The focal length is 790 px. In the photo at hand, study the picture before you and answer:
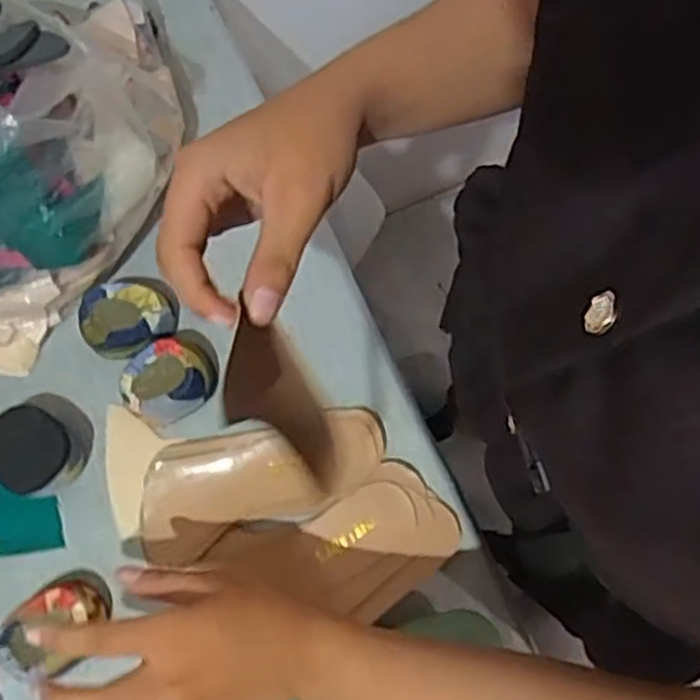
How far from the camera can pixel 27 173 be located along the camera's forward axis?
0.477 metres

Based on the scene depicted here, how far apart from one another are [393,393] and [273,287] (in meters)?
0.249

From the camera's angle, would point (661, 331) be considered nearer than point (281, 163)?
Yes

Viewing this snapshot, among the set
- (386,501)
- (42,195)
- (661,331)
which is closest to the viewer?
(661,331)

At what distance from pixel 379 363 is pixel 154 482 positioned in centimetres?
17.5

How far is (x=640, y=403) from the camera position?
0.243 meters

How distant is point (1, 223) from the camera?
487 millimetres

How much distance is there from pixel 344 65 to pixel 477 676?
29.1 cm

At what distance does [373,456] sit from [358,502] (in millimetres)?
32

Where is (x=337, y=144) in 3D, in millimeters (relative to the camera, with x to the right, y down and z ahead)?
(-5, -87, 331)

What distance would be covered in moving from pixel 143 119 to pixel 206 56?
0.421 feet

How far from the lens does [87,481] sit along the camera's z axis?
1.853 ft

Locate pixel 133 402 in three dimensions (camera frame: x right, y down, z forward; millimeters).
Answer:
(-145, 35, 543)

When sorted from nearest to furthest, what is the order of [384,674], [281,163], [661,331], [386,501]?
[661,331], [281,163], [384,674], [386,501]

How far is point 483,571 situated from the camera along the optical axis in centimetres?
53.1

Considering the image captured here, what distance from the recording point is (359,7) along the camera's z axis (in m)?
0.857

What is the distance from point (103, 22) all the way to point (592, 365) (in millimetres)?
502

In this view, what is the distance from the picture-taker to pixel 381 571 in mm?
528

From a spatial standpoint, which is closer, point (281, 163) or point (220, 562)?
point (281, 163)

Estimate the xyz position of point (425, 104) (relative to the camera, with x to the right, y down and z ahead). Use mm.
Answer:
(36, -118, 374)

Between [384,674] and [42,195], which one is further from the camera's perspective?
[42,195]

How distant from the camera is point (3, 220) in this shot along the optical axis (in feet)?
1.598

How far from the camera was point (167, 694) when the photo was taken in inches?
16.64
